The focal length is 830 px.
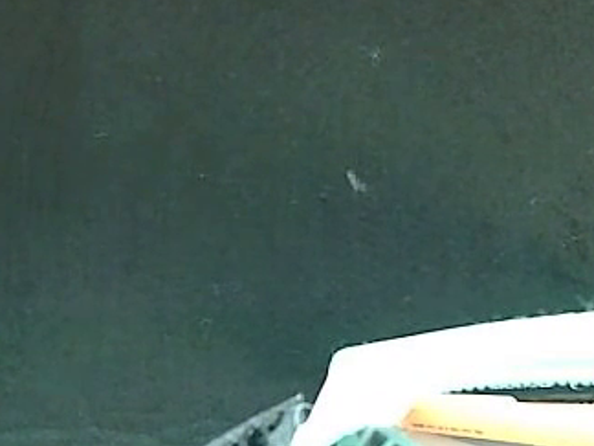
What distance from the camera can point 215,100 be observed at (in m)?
0.245

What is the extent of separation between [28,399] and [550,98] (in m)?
0.170

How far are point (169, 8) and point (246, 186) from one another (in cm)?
5.6

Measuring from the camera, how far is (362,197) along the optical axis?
234 millimetres

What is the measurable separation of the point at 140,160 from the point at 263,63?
4.5 centimetres

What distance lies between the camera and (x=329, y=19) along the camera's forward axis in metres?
0.241

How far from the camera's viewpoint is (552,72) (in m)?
0.230

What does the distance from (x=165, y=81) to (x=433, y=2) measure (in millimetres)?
79

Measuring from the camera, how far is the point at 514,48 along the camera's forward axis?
0.231 m

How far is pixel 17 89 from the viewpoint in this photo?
0.831 feet

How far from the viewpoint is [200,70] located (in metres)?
0.247

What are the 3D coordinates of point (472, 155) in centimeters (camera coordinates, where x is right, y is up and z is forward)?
(4.9, 1.9, 23.1)

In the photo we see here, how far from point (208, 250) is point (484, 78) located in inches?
3.62

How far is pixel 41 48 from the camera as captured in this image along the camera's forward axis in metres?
0.253

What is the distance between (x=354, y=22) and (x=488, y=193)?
0.200ft

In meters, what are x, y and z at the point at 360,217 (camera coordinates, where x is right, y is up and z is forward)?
(0.018, 0.002, 0.234)

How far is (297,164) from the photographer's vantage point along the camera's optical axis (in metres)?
0.238

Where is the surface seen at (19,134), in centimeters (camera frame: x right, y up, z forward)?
(-7.9, 2.5, 25.2)
